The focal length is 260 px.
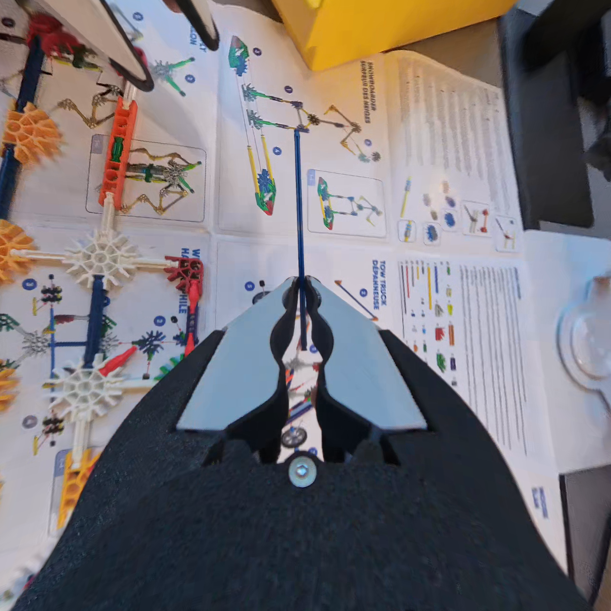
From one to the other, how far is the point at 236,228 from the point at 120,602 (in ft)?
0.590

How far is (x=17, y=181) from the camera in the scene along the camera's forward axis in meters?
0.154

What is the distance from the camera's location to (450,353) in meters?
0.218

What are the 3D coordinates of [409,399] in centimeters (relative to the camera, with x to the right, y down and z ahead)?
(2.8, 2.6, 7.0)

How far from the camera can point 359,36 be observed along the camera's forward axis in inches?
7.96

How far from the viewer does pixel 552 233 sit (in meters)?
0.265

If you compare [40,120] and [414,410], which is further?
[40,120]

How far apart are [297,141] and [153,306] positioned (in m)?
0.146

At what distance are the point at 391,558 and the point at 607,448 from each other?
363 millimetres

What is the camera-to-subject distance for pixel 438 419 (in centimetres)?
6.5

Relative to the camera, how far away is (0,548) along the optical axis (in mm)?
134

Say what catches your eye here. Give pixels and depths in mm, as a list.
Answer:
- thin blue rod (300,205): 158 mm
- instruction sheet (456,165): 242 mm

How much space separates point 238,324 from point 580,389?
0.339 metres

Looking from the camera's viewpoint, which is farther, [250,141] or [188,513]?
[250,141]

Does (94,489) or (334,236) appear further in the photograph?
(334,236)

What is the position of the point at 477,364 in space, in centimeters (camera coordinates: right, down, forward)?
(15.0, 5.2, 22.4)

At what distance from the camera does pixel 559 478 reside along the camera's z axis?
0.233 meters

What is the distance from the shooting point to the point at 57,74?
0.167 metres
